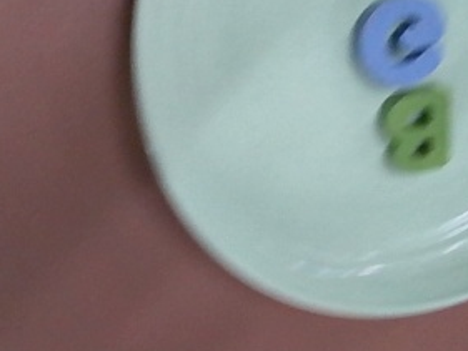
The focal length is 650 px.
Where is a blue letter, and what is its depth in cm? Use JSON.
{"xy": [400, 37], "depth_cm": 21.7}
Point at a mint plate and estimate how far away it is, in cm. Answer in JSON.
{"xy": [303, 170], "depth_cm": 23.9}
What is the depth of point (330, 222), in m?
0.25
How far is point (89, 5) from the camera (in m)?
0.21
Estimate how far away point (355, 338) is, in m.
0.28
